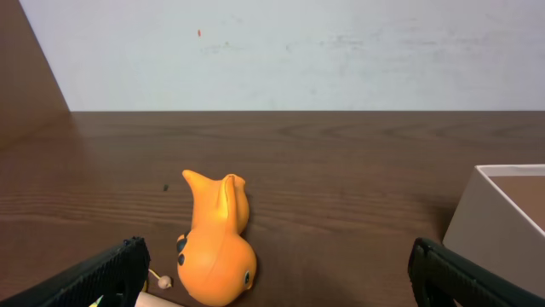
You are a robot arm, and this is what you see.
The distance from the gripper fingertips to the orange duck-shaped toy is what?
(a) 14 centimetres (b) 23 centimetres
a
